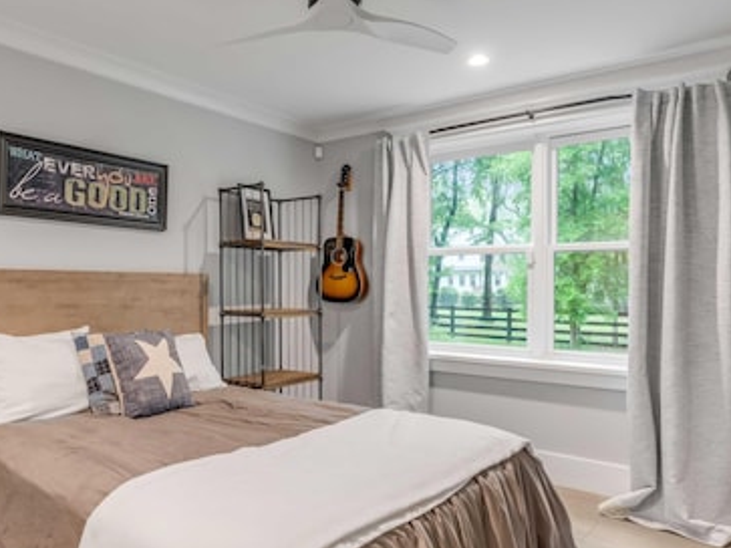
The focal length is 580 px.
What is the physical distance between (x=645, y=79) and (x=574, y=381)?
1730 mm

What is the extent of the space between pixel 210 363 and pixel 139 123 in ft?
4.78

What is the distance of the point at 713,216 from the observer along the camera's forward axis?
3.15 meters

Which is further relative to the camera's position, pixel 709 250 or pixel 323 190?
pixel 323 190

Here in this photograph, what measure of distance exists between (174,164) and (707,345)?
3084 mm

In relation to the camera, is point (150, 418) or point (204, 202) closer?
point (150, 418)

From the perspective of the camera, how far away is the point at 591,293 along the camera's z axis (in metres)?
3.70

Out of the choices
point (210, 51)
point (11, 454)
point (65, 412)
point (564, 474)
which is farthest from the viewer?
point (564, 474)

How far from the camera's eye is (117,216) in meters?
3.08

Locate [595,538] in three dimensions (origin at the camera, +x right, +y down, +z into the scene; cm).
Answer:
(109, 129, 292)

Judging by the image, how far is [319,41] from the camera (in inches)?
115

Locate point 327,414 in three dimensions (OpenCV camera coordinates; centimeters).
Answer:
(-18, 62, 251)

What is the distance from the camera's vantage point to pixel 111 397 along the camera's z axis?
8.14ft

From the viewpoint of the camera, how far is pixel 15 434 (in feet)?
6.57

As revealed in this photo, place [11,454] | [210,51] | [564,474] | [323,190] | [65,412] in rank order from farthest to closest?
[323,190] > [564,474] > [210,51] > [65,412] > [11,454]

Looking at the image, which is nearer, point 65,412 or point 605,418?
point 65,412

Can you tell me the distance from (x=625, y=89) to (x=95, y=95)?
2923mm

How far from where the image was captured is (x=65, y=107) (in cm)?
285

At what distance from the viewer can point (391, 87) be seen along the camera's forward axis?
3667 millimetres

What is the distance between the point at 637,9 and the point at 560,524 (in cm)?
223

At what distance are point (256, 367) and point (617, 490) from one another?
2357 mm

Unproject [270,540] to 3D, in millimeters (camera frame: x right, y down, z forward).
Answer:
(-219, 603, 1265)

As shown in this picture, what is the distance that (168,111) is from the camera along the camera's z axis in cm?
341
